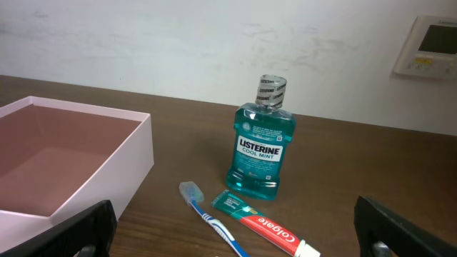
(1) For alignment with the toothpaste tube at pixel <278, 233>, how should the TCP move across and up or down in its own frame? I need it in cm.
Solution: The in-plane displacement from the gripper axis to the toothpaste tube at pixel <278, 233> amounts to 6.0 centimeters to the right and 15.2 centimeters down.
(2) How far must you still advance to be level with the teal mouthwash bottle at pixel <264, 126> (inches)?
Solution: Estimated 7.2 inches.
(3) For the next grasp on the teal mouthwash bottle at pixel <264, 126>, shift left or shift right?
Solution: Right!
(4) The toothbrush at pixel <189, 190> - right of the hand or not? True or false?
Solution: False.
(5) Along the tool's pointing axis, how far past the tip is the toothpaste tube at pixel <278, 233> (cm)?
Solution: Estimated 12.2 centimeters.
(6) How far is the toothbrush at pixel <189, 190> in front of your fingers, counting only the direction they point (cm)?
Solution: Roughly 19.0 centimeters ahead of the tips.
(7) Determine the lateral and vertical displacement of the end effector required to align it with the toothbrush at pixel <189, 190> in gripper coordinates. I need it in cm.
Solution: The in-plane displacement from the gripper axis to the toothbrush at pixel <189, 190> amounts to 5.4 centimeters to the left and 14.6 centimeters down.
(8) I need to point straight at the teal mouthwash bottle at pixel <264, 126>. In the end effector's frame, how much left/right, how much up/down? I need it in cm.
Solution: Move 4.5 centimeters to the right and 4.3 centimeters down.
